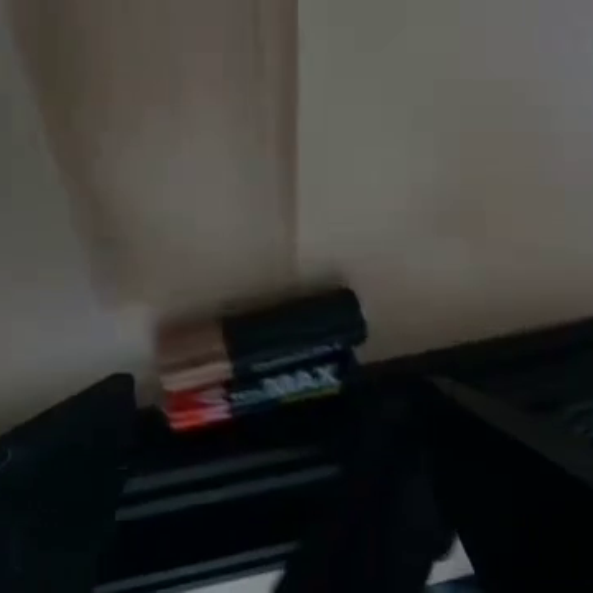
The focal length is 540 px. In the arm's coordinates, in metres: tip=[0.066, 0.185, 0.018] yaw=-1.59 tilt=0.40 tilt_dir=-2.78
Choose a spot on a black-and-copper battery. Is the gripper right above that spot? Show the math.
Black-and-copper battery: pixel (262, 358)
Spot straight below the gripper: (258, 323)
Offset right in the image ≈ 0.000 m
Offset up in the image ≈ -0.007 m
Image right, in the arm's axes = (cos(yaw), sin(yaw)) = (cos(-1.59), sin(-1.59)) = (-0.019, -1.000)
Image up, in the arm's axes = (-sin(yaw), cos(yaw)) = (1.000, -0.019)
Move = offset right × image right + offset up × image up = 0.000 × (-0.019, -1.000) + (-0.007) × (1.000, -0.019) = (-0.007, 0.000) m
Target = tip + move = (0.066, 0.185) + (-0.007, 0.000) = (0.059, 0.185) m
Length of the move = √((-0.007)² + 0.000²) = 0.007 m
Lined up (within 0.02 m)? 0.007 < 0.02, so yes
